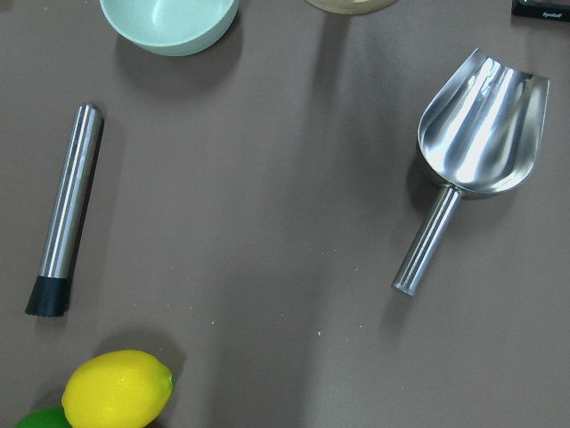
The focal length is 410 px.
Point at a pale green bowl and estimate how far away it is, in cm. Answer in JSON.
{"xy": [166, 27], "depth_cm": 42.7}
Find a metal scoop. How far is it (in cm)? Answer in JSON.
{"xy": [479, 131], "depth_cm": 35.0}
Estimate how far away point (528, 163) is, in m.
0.332
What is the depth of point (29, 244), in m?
0.408
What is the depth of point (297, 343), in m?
0.367
